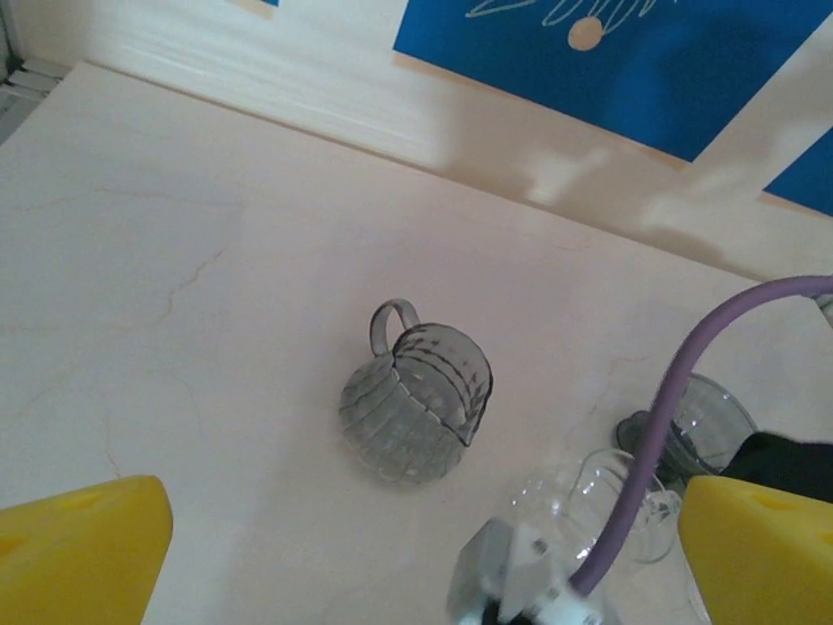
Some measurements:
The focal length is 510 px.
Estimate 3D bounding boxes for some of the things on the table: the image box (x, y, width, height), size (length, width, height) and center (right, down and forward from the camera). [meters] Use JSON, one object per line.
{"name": "gray glass pitcher", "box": [340, 299, 153, 185], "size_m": [0.096, 0.095, 0.096], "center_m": [-0.006, 0.068, 0.388]}

